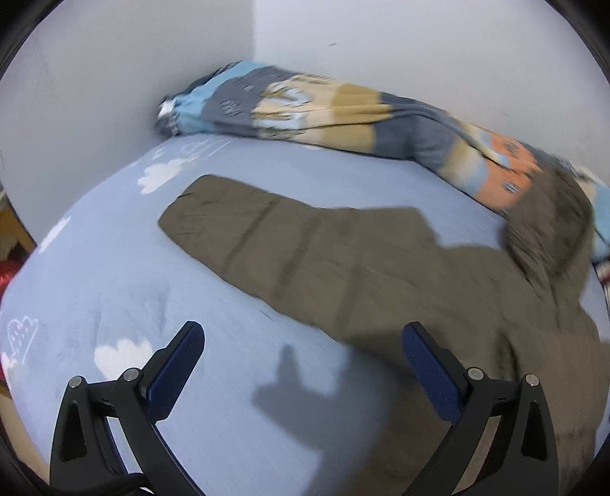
Prompt: How far away does the light blue cloud-print sheet located at [114, 267] sit from the point where this was shot? Answer in a sentence.
Response: The light blue cloud-print sheet located at [114, 267] lies at roughly 26.3 centimeters from the camera.

Prompt: Which is further off, the rolled patterned blanket located at [343, 111] or the spot at [370, 366]? Answer in a sentence.
Response: Between the rolled patterned blanket located at [343, 111] and the spot at [370, 366], the more distant from the lens is the rolled patterned blanket located at [343, 111].

Prompt: depth from camera for the spot at [275, 133]
Answer in a sentence.
Response: In camera coordinates, the spot at [275, 133] has a depth of 49.9 centimeters.

